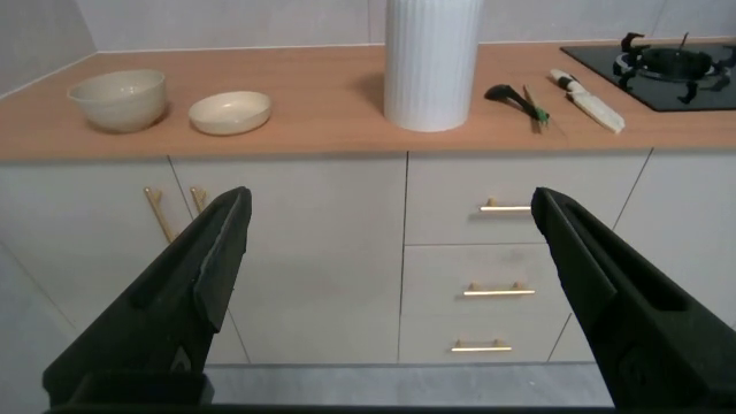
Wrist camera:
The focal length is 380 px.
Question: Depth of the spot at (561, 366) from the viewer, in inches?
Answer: 41

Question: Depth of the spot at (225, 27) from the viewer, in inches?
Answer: 39

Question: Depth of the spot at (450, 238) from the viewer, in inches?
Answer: 27

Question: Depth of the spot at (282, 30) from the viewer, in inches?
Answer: 39

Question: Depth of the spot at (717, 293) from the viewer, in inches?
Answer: 32

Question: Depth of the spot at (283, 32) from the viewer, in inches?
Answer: 39

